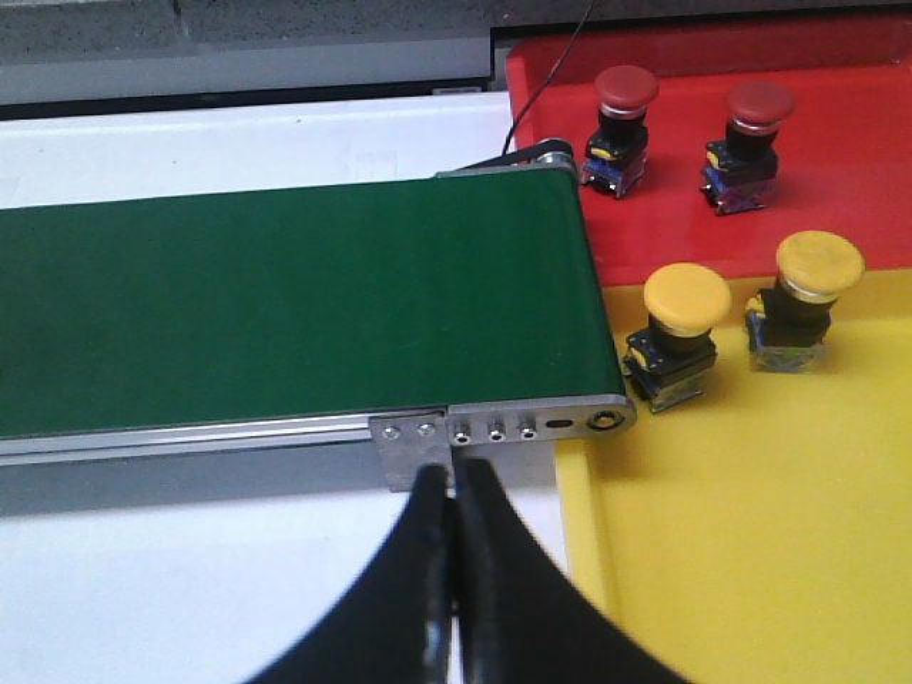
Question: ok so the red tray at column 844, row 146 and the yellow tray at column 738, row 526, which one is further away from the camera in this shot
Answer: The red tray

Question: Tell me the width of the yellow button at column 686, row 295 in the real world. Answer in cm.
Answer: 3.6 cm

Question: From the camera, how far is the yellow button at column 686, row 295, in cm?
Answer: 31.5 cm

